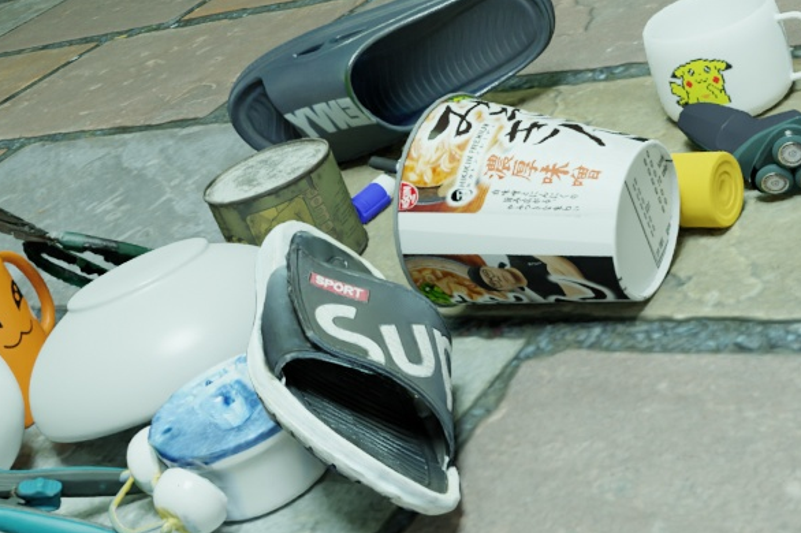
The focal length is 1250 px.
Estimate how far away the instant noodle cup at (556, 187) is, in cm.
69.1
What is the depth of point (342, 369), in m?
0.607
